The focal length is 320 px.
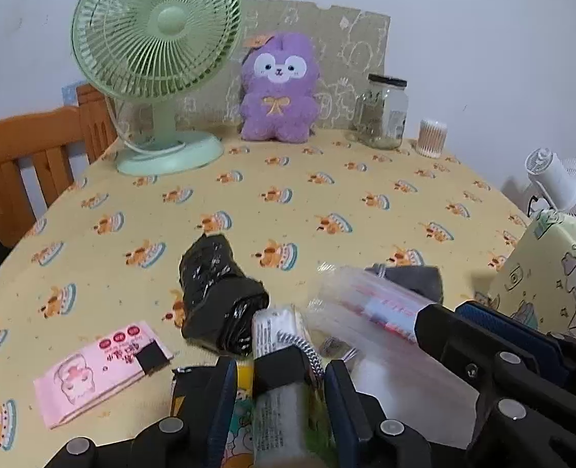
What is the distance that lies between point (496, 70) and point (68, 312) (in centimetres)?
91.7

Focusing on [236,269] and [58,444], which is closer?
[58,444]

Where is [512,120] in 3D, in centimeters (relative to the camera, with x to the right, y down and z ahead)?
(59.5, -33.4, 64.9)

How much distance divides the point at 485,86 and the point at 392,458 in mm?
832

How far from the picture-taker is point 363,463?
0.197 ft

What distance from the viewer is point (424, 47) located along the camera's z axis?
55.8 centimetres

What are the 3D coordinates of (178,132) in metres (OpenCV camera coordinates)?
(-0.188, -0.183, 0.511)

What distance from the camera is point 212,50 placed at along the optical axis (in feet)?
1.165

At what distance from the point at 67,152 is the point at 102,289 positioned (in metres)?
0.556

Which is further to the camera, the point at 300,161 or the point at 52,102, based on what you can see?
the point at 52,102

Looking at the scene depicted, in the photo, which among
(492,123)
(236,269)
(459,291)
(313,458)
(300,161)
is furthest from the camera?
(492,123)

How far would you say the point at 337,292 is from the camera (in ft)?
0.535

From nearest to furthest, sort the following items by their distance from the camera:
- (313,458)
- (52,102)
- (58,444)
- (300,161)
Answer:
(313,458) → (58,444) → (300,161) → (52,102)

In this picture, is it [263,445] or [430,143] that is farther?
[430,143]

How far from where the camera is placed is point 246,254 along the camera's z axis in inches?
10.46

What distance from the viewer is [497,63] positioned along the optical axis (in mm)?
567

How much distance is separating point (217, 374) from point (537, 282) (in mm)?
205

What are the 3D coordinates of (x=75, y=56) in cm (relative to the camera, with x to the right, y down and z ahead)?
(-23.1, -21.3, 25.3)

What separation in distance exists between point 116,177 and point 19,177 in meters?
0.447

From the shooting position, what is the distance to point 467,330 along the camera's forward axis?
90mm

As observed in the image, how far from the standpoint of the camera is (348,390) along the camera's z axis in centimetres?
8.8

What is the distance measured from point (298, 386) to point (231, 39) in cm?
41.8

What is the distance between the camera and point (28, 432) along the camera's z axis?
0.359 ft
